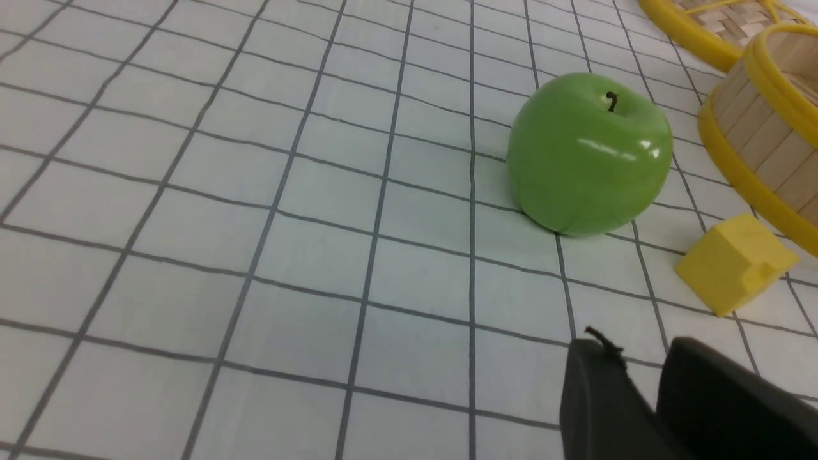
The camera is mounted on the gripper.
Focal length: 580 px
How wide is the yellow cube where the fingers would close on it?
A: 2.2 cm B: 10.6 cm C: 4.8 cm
C
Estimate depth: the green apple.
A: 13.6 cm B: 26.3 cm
B
